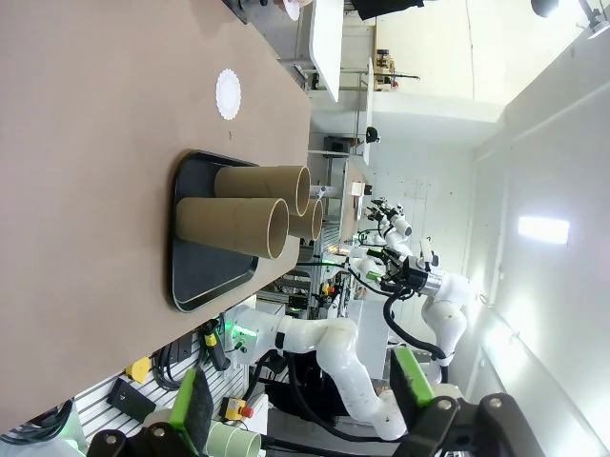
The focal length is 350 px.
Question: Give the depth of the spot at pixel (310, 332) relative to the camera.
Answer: The camera is 100.8 centimetres from the spot at pixel (310, 332).

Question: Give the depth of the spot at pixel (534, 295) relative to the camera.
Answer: The camera is 251.8 centimetres from the spot at pixel (534, 295).

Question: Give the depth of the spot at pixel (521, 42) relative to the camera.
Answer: The camera is 324.8 centimetres from the spot at pixel (521, 42).

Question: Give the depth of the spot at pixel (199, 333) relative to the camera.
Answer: The camera is 87.5 centimetres from the spot at pixel (199, 333).

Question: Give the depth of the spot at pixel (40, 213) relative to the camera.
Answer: The camera is 26.4 centimetres from the spot at pixel (40, 213).

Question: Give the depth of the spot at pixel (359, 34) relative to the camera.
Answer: The camera is 401.0 centimetres from the spot at pixel (359, 34).

